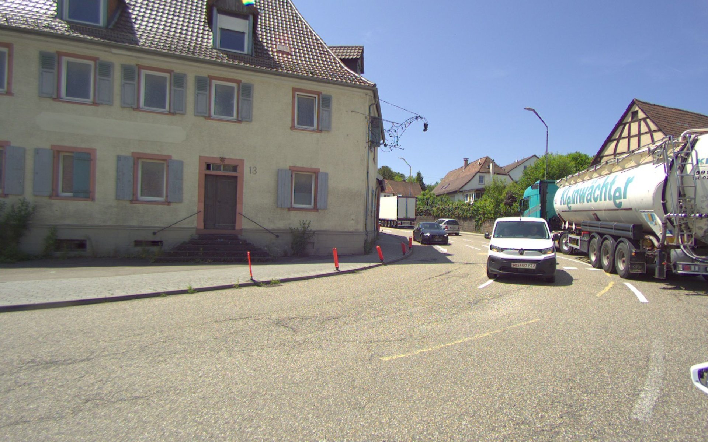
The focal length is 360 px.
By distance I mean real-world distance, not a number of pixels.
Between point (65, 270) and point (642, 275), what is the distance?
54.0 feet

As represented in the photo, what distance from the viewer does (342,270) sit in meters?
11.3

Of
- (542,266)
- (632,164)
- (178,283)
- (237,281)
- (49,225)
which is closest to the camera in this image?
(178,283)

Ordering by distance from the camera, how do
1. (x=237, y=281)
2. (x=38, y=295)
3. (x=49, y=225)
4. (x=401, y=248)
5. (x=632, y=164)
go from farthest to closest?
(x=401, y=248) > (x=49, y=225) > (x=632, y=164) > (x=237, y=281) > (x=38, y=295)

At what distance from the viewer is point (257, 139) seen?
1431 cm

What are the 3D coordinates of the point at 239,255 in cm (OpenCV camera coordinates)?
(-411, 108, 1271)

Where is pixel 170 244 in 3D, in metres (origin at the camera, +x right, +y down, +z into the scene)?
(-6.81, 0.74, 13.29)

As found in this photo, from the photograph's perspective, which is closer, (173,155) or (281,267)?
(281,267)

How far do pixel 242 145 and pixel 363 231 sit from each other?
6.30 meters

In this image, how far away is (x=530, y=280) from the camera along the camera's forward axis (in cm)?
989

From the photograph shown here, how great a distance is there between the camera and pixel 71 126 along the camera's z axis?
484 inches

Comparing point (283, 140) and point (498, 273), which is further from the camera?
point (283, 140)

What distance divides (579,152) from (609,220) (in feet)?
175

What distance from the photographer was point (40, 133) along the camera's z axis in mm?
11991

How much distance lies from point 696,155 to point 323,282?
29.9ft

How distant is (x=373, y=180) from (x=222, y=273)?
15943 mm

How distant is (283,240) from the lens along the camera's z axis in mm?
14634

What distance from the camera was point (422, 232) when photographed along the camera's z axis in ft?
80.6

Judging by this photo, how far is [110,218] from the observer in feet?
41.7

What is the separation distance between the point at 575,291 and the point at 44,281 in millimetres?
11971

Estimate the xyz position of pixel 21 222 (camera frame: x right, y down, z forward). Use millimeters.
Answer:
(-10881, -43, 11799)

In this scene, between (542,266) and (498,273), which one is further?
(498,273)

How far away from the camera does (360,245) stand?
1573 cm
